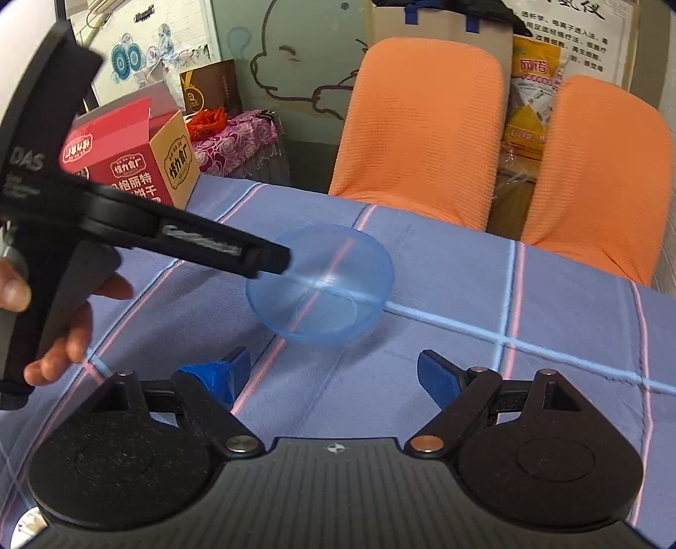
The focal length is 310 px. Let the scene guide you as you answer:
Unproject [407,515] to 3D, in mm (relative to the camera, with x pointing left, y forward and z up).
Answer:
(-11, 38, -37)

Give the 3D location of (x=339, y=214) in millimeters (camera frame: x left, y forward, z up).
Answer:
(-1, 317, 61)

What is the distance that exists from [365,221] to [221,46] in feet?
5.087

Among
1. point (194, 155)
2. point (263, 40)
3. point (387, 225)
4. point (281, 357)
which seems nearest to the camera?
point (281, 357)

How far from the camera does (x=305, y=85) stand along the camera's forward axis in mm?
1228

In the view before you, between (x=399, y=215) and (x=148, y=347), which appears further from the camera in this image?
(x=399, y=215)

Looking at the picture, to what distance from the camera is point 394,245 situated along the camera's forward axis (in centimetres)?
27.9

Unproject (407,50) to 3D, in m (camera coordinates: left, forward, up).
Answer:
(-0.154, 0.553, 0.495)

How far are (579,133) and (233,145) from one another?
1145 mm

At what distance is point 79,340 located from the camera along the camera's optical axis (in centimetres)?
13.0

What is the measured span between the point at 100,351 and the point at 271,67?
56.63 inches

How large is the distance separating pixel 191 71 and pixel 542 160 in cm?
140.7

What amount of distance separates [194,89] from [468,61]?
1187mm

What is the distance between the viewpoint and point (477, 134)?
55.9 centimetres

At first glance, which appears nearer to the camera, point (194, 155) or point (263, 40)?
point (194, 155)

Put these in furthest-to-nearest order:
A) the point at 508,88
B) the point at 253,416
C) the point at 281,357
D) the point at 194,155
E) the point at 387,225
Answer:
1. the point at 508,88
2. the point at 194,155
3. the point at 387,225
4. the point at 281,357
5. the point at 253,416

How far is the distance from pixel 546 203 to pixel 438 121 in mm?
300

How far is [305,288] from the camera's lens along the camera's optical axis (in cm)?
25.0

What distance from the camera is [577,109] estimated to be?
0.454 m

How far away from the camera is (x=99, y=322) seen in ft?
0.789

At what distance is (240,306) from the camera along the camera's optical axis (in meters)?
0.246

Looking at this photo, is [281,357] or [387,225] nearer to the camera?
[281,357]

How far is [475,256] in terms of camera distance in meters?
0.262
